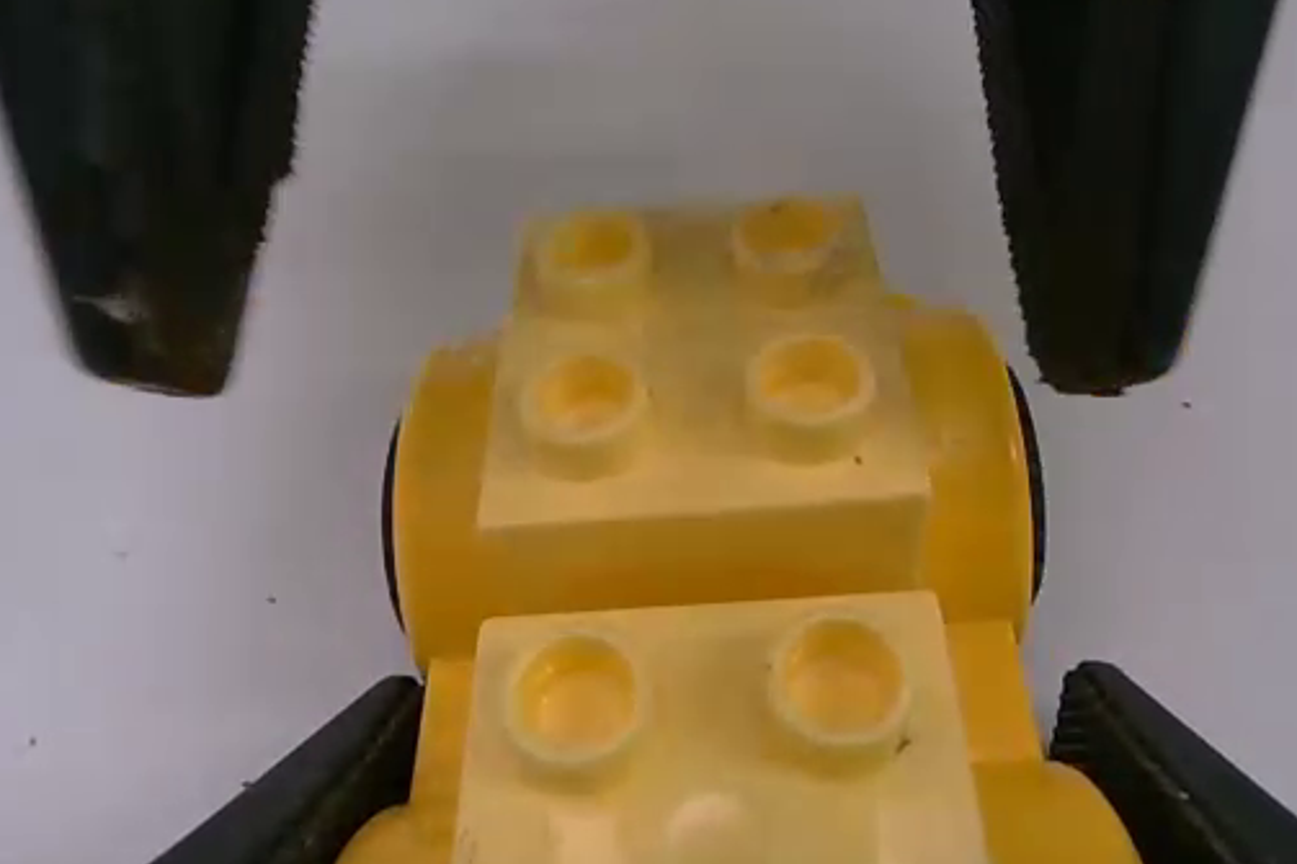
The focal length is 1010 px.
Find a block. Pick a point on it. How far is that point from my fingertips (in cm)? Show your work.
Where the fingertips would meet: at (746, 731), depth ≈ 9.5 cm
Block: at (710, 787), depth ≈ 6.2 cm
Ahead = object depth - fingertip depth = 6.2 - 9.5 = -3.3 cm
Right of the fingertips ≈ -0.2 cm
Down from the fingertips ≈ -0.8 cm
Straight-line distance = sqrt(ahead^2 + right^2 + down^2) = sqrt((-3.3)^2 + (-0.2)^2 + (-0.8)^2) = 3.4 cm
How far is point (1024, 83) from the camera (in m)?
0.080
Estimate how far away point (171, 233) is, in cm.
6.2
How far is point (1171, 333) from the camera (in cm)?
6.7
